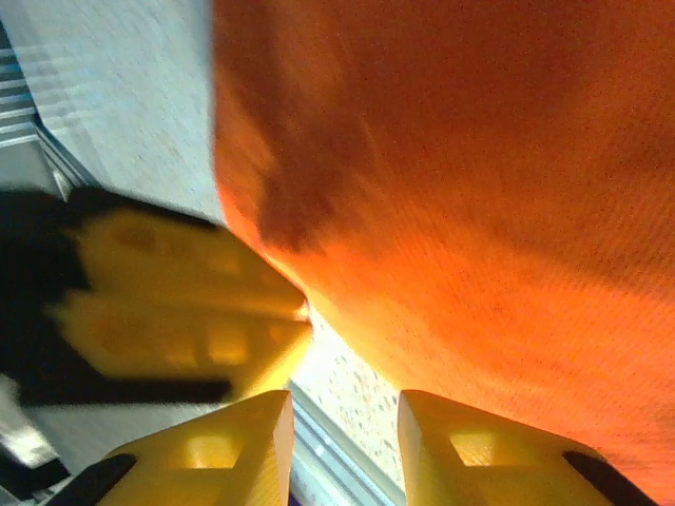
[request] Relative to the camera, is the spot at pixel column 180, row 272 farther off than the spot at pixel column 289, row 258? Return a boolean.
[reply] false
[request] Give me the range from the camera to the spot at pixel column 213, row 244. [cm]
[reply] 11.9
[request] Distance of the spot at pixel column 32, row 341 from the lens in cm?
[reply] 7.6
